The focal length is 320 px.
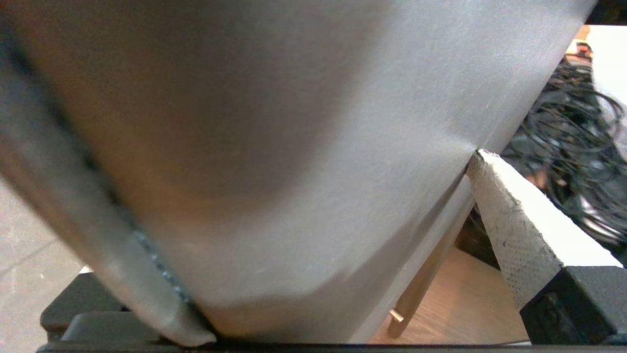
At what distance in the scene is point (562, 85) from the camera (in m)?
0.751

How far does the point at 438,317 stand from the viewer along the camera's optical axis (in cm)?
78.0

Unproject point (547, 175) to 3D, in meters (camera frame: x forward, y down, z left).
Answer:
(0.653, -0.012, -0.486)

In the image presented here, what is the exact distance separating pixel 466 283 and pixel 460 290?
0.033 m

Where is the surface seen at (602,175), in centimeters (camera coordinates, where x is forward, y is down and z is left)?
(63.8, -1.2, -58.9)

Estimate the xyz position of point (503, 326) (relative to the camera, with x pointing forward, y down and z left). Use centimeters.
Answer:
(77.6, 36.1, -46.8)

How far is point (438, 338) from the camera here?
0.727 metres

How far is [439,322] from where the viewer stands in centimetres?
77.0

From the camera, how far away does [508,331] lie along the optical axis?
76.7 centimetres

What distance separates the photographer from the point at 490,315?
0.797 meters

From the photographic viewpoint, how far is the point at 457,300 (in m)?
0.818

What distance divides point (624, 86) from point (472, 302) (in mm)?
592

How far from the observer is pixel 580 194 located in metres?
0.625

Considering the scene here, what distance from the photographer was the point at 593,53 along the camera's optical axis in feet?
2.300

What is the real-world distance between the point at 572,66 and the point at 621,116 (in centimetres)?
17.0
